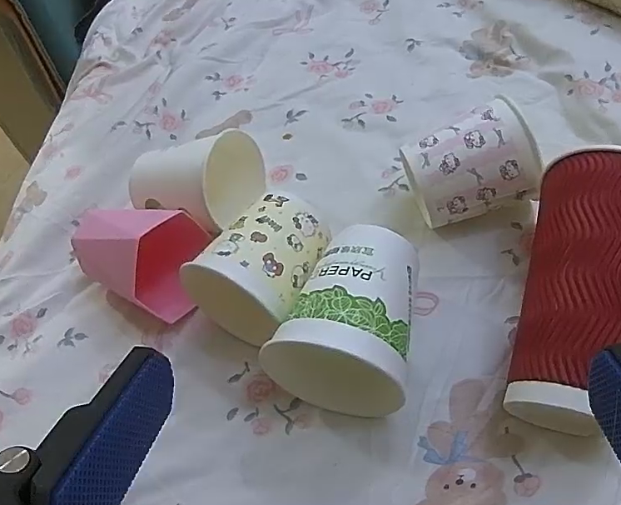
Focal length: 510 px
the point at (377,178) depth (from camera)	36 cm.
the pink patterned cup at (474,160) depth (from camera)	27 cm.
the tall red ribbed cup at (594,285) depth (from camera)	21 cm.
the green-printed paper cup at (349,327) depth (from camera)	22 cm.
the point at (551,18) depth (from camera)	40 cm.
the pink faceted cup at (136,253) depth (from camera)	28 cm.
